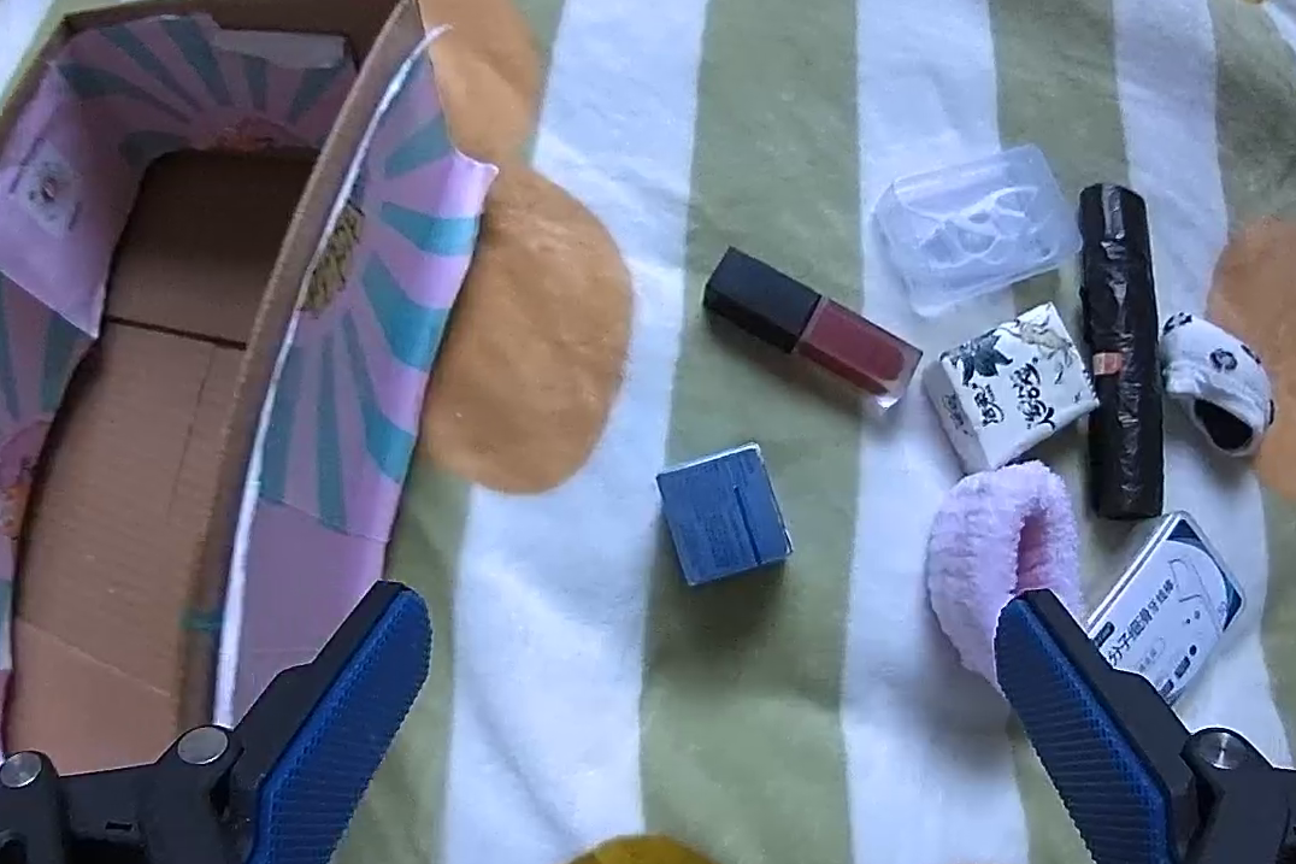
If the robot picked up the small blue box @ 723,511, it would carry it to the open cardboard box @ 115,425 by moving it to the left in the frame.
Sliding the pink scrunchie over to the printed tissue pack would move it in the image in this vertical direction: up.
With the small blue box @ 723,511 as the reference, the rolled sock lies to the right in the picture.
